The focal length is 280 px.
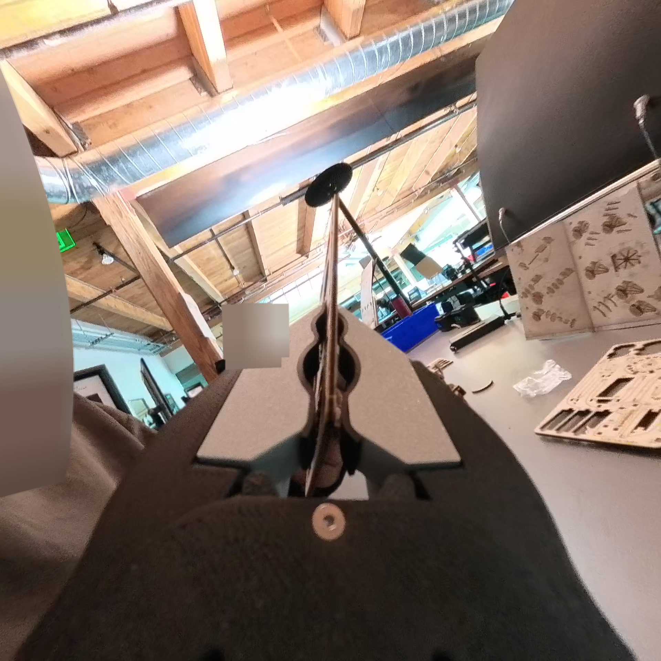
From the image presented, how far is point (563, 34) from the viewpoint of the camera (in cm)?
39.8

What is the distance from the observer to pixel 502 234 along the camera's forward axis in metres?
0.527

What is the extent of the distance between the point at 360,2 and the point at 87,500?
3370 millimetres

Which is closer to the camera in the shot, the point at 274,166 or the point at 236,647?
the point at 236,647

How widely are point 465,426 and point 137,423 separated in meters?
0.455

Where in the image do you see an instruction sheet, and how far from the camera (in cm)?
(587, 279), 37.7 cm

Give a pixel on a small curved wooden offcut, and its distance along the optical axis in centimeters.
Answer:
[482,387], 42.9 centimeters

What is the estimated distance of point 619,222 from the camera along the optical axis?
33.4 centimetres

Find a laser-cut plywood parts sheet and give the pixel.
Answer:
(607,404)

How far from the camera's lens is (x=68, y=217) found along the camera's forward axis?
2.176 meters

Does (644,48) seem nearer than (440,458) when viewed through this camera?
No

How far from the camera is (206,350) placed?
2.064 meters

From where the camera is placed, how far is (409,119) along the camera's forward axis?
9.415 ft

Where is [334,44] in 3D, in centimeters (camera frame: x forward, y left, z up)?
(249.2, -3.2, 256.9)

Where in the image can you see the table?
(572, 500)

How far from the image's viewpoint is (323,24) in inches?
96.55

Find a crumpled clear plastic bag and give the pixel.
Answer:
[541, 374]

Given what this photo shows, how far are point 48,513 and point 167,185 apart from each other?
2.892 meters

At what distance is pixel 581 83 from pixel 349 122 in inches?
115.77

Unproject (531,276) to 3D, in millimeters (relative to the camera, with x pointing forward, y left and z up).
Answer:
(444, -321, 86)

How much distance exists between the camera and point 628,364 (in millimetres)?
275

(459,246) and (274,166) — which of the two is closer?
(459,246)
